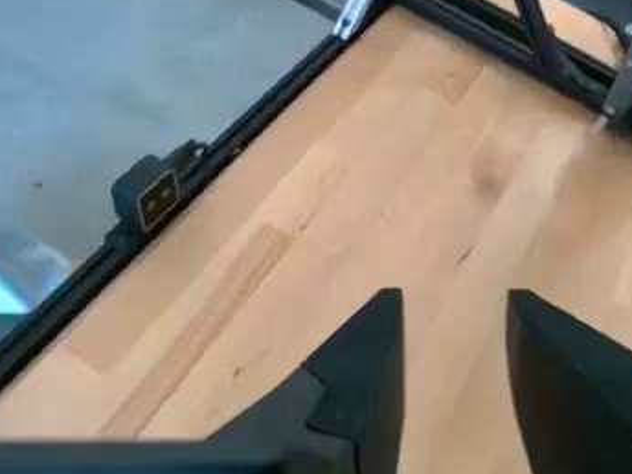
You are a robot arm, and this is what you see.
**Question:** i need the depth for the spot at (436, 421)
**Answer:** 45.0 cm.

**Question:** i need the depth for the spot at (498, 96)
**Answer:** 67.3 cm.

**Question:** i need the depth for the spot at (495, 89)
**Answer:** 67.9 cm.

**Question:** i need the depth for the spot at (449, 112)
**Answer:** 64.6 cm.

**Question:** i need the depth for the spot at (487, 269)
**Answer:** 54.0 cm.

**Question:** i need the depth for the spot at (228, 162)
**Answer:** 56.7 cm.

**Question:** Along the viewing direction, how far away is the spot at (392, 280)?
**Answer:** 51.6 cm.

